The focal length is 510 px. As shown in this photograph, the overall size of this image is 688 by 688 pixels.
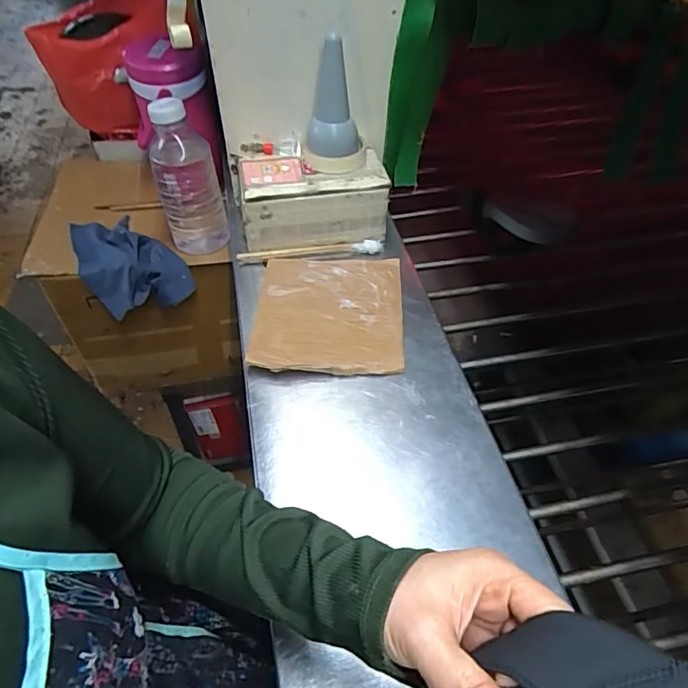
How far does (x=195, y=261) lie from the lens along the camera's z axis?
81.8 centimetres

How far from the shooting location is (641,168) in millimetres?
955

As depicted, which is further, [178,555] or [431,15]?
[431,15]

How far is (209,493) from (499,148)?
0.921 meters

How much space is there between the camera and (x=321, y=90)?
25.90 inches

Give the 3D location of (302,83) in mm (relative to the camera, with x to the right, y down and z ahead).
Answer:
(-52, -330, 647)

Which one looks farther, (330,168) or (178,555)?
(330,168)

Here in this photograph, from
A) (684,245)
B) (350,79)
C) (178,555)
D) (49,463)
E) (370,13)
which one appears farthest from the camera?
(684,245)

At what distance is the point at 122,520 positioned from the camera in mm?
322

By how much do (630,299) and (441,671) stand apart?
0.659 metres

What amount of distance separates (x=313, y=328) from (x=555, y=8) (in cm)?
47.7

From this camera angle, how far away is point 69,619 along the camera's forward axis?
0.215m

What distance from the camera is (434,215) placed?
85.5 cm

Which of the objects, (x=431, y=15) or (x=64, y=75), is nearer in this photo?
(x=431, y=15)

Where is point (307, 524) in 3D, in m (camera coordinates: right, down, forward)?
(-0.021, 0.106, 0.301)

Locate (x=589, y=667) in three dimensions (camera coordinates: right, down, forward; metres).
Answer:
(0.093, 0.123, 0.194)

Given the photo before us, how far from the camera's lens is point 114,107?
3.021 ft

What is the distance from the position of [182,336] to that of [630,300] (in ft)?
2.392

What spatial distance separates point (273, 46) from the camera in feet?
2.040

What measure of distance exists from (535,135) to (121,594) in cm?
110.4

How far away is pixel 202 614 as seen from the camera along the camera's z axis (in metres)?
0.450

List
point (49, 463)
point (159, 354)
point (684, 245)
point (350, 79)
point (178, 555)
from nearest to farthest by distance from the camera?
1. point (49, 463)
2. point (178, 555)
3. point (350, 79)
4. point (684, 245)
5. point (159, 354)

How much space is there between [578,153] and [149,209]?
811 millimetres
